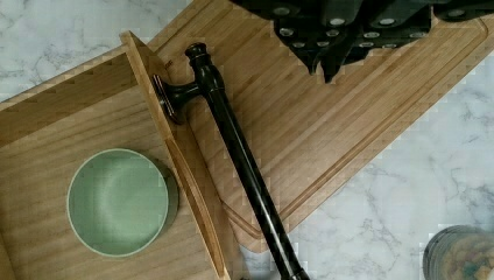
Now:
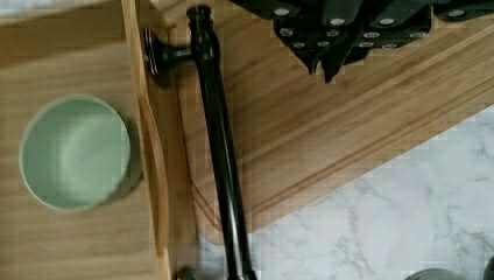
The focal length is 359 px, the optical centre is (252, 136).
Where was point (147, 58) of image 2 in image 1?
[163, 103]
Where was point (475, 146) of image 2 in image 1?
[462, 111]
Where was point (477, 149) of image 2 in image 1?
[464, 114]
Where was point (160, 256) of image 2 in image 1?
[221, 275]
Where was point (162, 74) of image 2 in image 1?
[177, 113]
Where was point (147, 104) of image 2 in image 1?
[174, 145]
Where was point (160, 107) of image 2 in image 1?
[184, 144]
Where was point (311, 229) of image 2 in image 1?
[337, 217]
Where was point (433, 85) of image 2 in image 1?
[414, 67]
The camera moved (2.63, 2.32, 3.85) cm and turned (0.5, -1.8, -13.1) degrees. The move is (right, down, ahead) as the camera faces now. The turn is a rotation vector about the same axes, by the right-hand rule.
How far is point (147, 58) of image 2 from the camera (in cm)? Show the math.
Match in image 1: (163, 103)
Lens distortion: small
Corrected for the turn = (163, 103) rotated by (-0.5, 1.8, 13.1) degrees = (184, 88)
Parallax in x = 184 − 147 = 37 px
Pixels from centre = 184 − 252 = -68 px
Depth = (focal length × move right − pixels from centre × move ahead) / parallax = (359 × 2.63 − (-68) × 3.85) / 37 = (944.17 − (-261.8)) / 37 = 1205.97 / 37 = 32.6 cm
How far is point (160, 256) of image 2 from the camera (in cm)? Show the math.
Match in image 1: (221, 275)
Lens distortion: small
Corrected for the turn = (221, 275) rotated by (-0.5, 1.8, 13.1) degrees = (201, 269)
Parallax in x = 201 − 160 = 41 px
Pixels from centre = 201 − 252 = -51 px
Depth = (focal length × move right − pixels from centre × move ahead) / parallax = (359 × 2.63 − (-51) × 3.85) / 41 = (944.17 − (-196.35)) / 41 = 1140.52 / 41 = 27.8 cm
